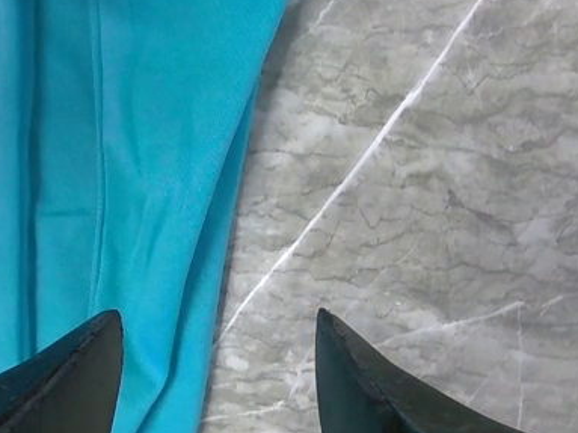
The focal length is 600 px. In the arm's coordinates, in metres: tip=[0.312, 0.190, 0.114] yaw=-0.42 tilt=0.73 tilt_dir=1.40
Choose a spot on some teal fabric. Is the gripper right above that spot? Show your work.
Teal fabric: at (24, 82)
Spot straight below the gripper: (278, 255)
Offset right in the picture ≈ -0.107 m
Offset up in the picture ≈ 0.072 m
Picture right, in the arm's axes = (cos(yaw), sin(yaw)) = (cos(-0.42), sin(-0.42)) = (0.913, -0.408)
Picture up, in the arm's axes = (-sin(yaw), cos(yaw)) = (0.408, 0.913)
Move = offset right * picture right + offset up * picture up = -0.107 * (0.913, -0.408) + 0.072 * (0.408, 0.913) = (-0.068, 0.109) m
Goal = tip + move = (0.312, 0.190) + (-0.068, 0.109) = (0.244, 0.299) m
Length of the move = sqrt((-0.068)^2 + 0.109^2) = 0.128 m
Lined up (within 0.02 m)? 0.128 >= 0.02, so no
